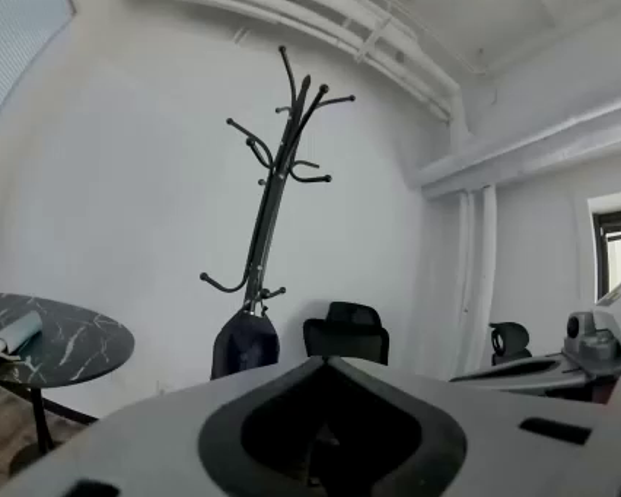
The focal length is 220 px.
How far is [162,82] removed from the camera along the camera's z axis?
101.7 cm

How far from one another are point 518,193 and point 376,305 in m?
1.336

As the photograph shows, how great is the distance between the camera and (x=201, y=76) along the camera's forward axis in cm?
111.5

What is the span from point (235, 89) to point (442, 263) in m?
1.941

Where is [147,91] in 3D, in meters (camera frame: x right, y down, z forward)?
(-0.974, -0.930, 0.981)

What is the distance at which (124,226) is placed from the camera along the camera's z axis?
3.017 ft

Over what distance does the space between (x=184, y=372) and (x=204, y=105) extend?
4.863 ft

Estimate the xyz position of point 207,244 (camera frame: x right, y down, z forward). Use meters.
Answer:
(-0.525, -0.023, 1.075)

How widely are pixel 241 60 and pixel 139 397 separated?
212.5 centimetres

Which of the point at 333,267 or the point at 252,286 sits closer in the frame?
the point at 252,286

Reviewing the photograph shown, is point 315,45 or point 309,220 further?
point 315,45

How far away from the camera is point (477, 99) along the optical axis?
1363 mm

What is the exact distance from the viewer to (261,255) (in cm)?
52.5

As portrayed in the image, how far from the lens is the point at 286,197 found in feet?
4.103

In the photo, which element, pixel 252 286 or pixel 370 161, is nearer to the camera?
pixel 252 286

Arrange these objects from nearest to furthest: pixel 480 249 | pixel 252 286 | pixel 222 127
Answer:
pixel 252 286 → pixel 222 127 → pixel 480 249

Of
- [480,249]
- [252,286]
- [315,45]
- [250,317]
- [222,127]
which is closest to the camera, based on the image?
[250,317]

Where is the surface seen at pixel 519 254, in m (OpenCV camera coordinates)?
(1.394, 0.036, 1.118)

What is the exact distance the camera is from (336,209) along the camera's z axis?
1.366 m

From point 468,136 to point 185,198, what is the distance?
1817 mm

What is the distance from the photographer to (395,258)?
152.8 centimetres

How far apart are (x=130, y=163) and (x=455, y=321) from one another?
2168 mm

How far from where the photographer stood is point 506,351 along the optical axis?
27.18 inches
